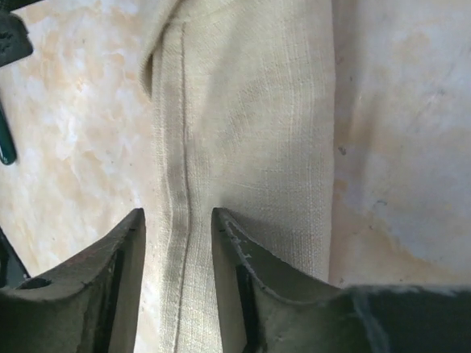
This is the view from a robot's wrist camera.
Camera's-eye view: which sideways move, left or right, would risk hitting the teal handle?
Left.
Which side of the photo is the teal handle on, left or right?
Left.
